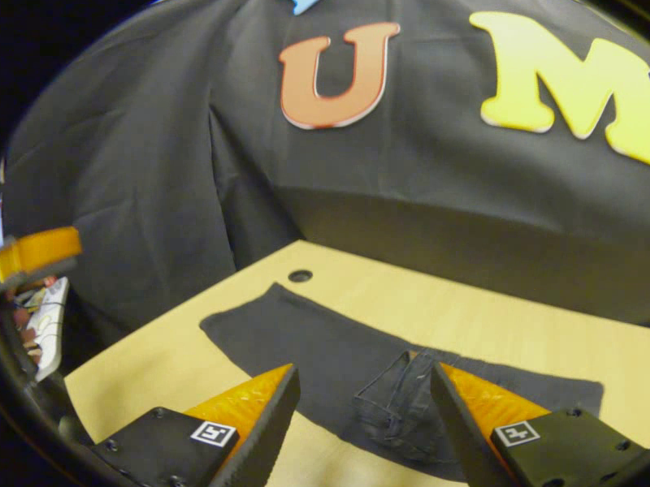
(1) How far away from the viewer does pixel <423, 79> sit, in inches? Round it. Leave out the unit.
Solution: 15
(2) If I'm looking through this camera, how far away is pixel <253, 403>, in inches? Round it. Leave out the unit.
Solution: 4
(3) Need depth of the pale wooden table at pixel <543, 322> from the camera. Report lengths in inches. Round it. Leave out the unit.
Solution: 13
(4) depth from camera for the jeans at pixel <332, 346>
Report lengths in inches. Round it. Leave out the unit.
Solution: 14
(5) Say whether pixel <412, 118> sits closer to the lens than pixel <541, 147> does.
Solution: No.
(6) From where this photo was taken, how far away is pixel <436, 186>, in inches? Round it. Leave out the unit.
Solution: 18
(7) the depth at pixel <212, 392>, in inches? Round it. Leave out the unit.
Solution: 12
